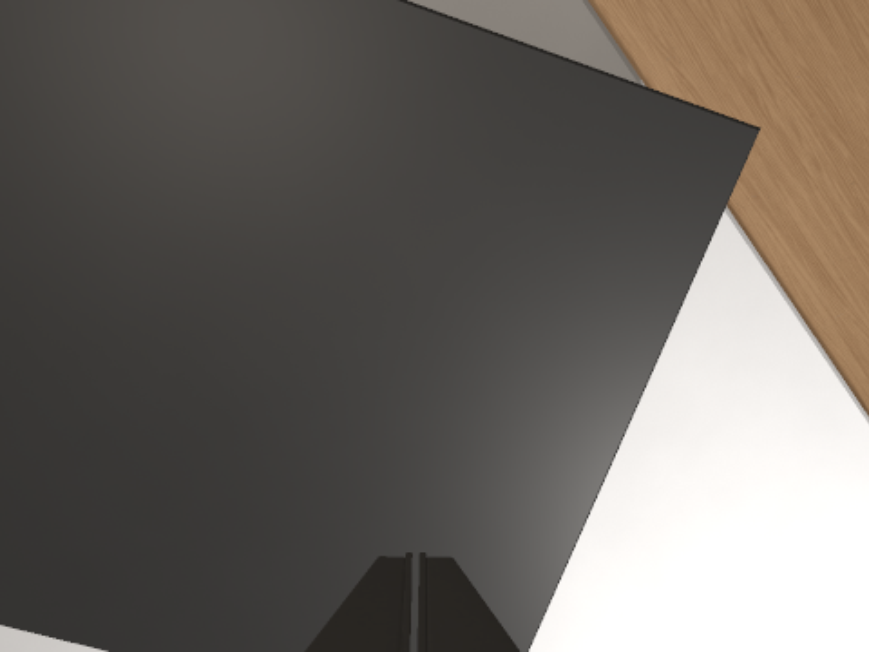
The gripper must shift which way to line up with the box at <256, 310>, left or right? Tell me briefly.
From what I can see, left.
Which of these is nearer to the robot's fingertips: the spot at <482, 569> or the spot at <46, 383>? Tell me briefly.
Should be the spot at <482, 569>.
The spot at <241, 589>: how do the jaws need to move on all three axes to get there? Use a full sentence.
It's 5.2 centimeters to the left, 6.8 centimeters down and 9.1 centimeters forward.
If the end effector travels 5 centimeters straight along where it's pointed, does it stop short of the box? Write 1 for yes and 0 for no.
1
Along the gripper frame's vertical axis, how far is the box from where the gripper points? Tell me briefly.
Target offset 1.5 centimeters up.
